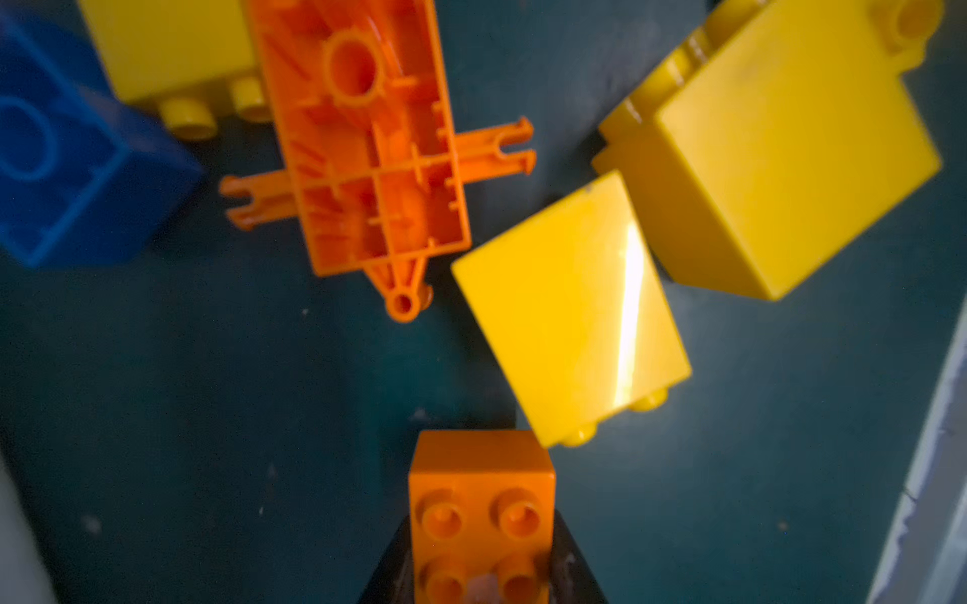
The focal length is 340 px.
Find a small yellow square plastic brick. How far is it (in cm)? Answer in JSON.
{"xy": [562, 286], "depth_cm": 6.3}
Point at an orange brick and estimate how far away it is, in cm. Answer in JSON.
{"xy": [481, 474], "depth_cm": 7.3}
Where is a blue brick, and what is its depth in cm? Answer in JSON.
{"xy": [98, 174], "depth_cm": 6.2}
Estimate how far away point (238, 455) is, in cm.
10.3
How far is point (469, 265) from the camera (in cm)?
6.2
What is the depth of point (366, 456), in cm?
10.3
